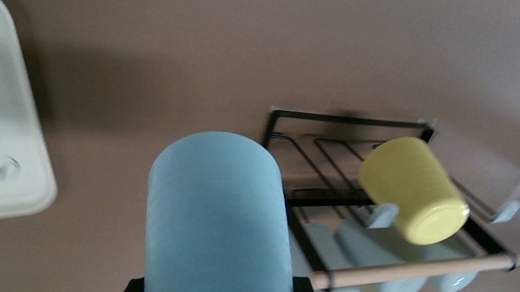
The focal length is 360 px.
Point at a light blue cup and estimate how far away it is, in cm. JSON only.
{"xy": [219, 289], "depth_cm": 11.4}
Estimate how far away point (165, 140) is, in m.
0.37
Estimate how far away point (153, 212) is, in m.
0.15
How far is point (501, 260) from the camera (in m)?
0.36
